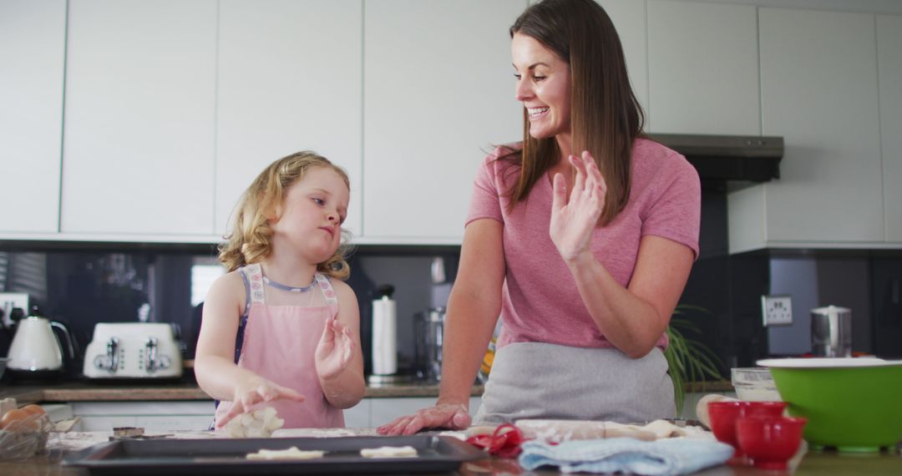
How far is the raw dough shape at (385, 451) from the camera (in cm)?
79.5
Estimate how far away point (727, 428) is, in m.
0.893
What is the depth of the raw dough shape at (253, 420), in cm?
95.8
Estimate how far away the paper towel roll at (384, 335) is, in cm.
300.6
